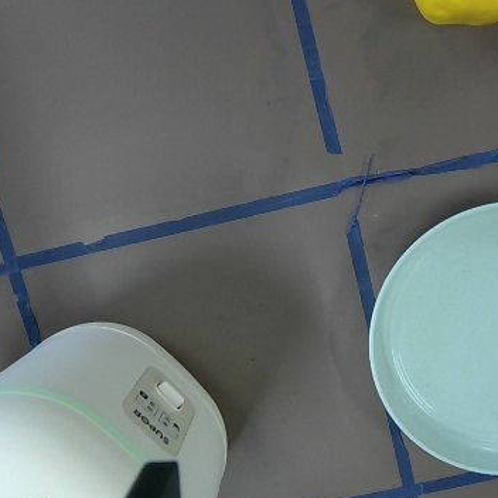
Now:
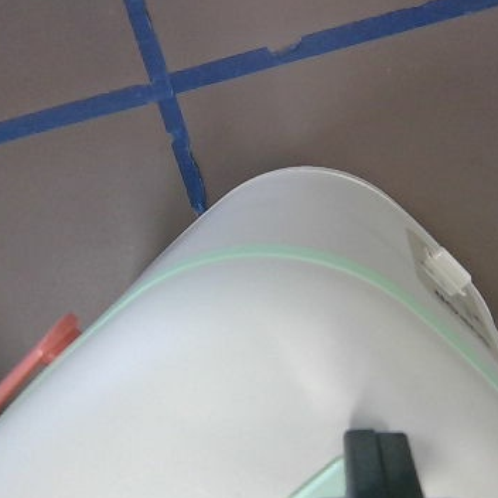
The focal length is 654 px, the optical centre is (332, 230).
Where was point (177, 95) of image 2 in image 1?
[22, 271]
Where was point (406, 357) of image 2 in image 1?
[84, 448]
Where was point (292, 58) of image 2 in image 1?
[98, 249]
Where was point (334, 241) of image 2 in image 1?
[70, 381]
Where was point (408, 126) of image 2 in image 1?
[176, 294]
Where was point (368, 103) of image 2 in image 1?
[149, 279]
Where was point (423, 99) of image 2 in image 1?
[185, 277]
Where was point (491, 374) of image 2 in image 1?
[147, 458]
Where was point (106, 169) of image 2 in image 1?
out of view
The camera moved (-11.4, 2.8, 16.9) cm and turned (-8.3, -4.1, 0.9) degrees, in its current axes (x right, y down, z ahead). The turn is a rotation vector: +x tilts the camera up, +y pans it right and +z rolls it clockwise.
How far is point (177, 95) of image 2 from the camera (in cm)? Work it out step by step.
In image 1: (22, 271)
Lens distortion: small
Without the rotation = (22, 271) rotated by (8.3, 4.1, -0.9) degrees = (77, 181)
Parallax in x = 77 - 177 = -100 px
Pixels from centre = 77 - 332 = -255 px
Depth = (focal length × move right - pixels from centre × move ahead) / parallax = (654 × (-11.4) - (-255) × 16.9) / (-100) = (-7455.6 - (-4309.5)) / (-100) = -3146.1 / (-100) = 31.5 cm
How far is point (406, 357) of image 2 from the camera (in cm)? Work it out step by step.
In image 1: (84, 448)
Lens distortion: small
Without the rotation = (84, 448) rotated by (8.3, 4.1, -0.9) degrees = (147, 346)
Parallax in x = 147 - 406 = -259 px
Pixels from centre = 147 - 332 = -185 px
Depth = (focal length × move right - pixels from centre × move ahead) / parallax = (654 × (-11.4) - (-185) × 16.9) / (-259) = (-7455.6 - (-3126.5)) / (-259) = -4329.1 / (-259) = 16.7 cm
